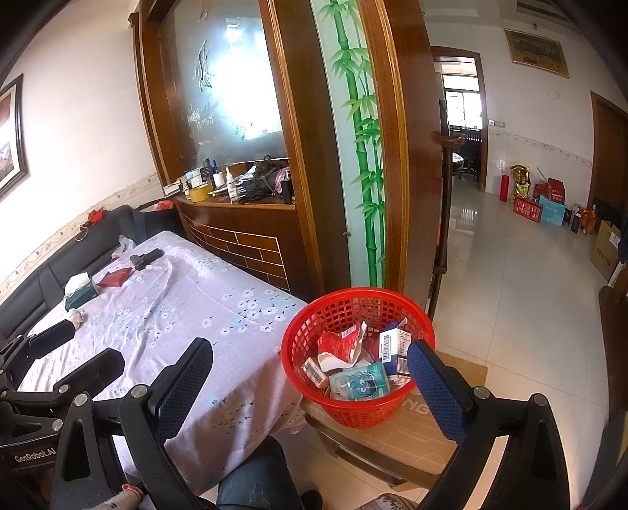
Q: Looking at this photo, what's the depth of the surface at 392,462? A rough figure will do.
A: approx. 37 cm
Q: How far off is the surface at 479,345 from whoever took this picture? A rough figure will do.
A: approx. 104 cm
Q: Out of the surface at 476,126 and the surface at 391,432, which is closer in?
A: the surface at 391,432
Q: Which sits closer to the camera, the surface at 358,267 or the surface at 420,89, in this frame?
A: the surface at 420,89
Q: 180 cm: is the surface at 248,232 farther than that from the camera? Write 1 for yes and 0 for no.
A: 0
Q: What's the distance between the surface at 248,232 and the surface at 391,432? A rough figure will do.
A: approx. 71 cm
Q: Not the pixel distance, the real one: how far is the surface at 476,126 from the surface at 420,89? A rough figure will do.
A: approx. 401 cm
